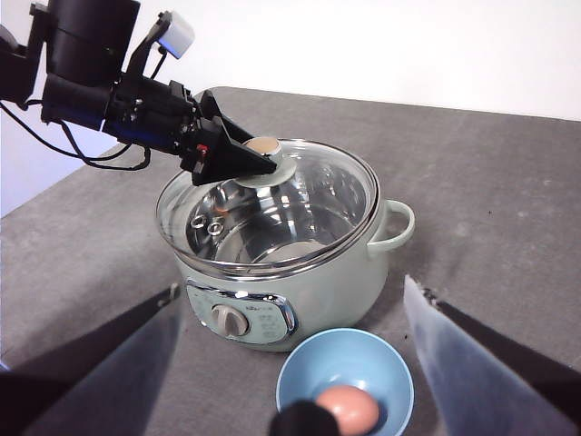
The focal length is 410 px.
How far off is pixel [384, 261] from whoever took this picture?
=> 44.3 cm
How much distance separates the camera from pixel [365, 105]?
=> 88.1 cm
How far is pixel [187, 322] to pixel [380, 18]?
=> 64.1 cm
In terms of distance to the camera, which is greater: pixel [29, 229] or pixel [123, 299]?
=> Pixel [29, 229]
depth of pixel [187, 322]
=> 51.6 cm
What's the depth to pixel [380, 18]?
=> 77.5 cm
